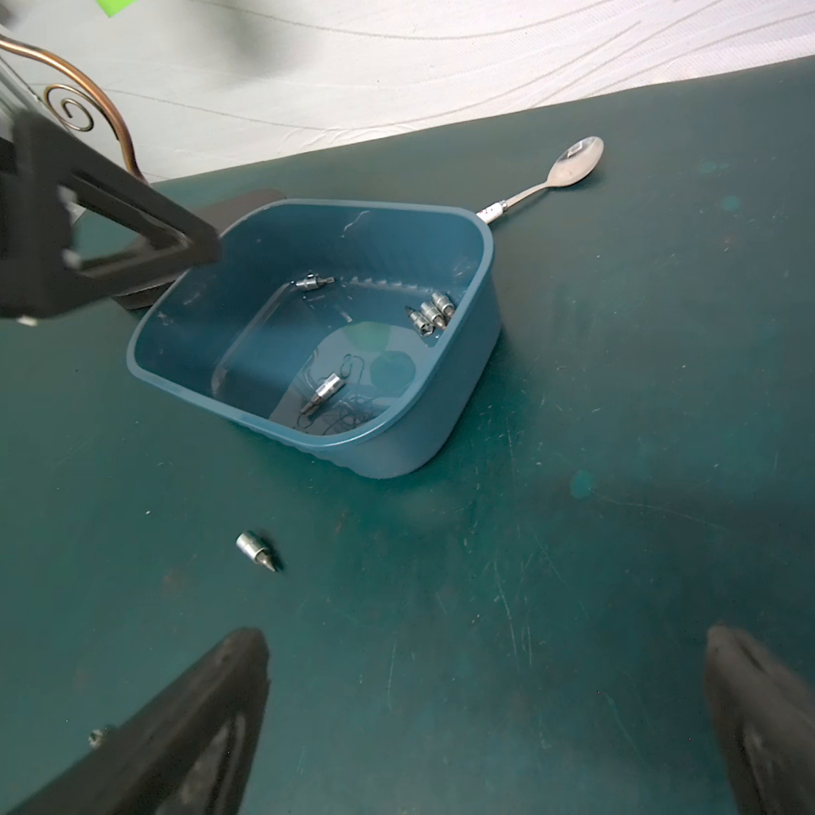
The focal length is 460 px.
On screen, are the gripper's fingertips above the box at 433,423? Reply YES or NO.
NO
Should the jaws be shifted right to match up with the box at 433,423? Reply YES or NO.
NO
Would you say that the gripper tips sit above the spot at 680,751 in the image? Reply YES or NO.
YES
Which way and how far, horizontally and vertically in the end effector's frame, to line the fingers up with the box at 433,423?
Left by 0.9 inches, down by 1.5 inches
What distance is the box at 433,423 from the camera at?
Roughly 10.1 inches
